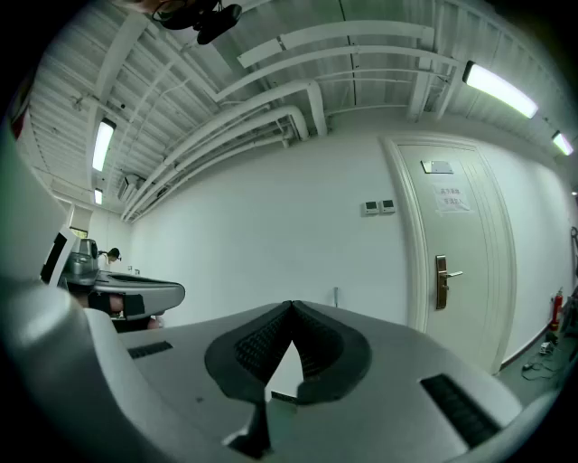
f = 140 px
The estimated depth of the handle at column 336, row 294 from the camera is 77.8 centimetres.
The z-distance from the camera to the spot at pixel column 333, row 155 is 101.7 centimetres.
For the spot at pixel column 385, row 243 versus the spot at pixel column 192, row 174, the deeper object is the spot at pixel column 192, row 174.
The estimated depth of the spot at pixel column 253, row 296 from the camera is 96.9 centimetres.
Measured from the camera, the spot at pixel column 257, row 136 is 120.8 centimetres away.
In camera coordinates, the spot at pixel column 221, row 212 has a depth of 129.6 centimetres.
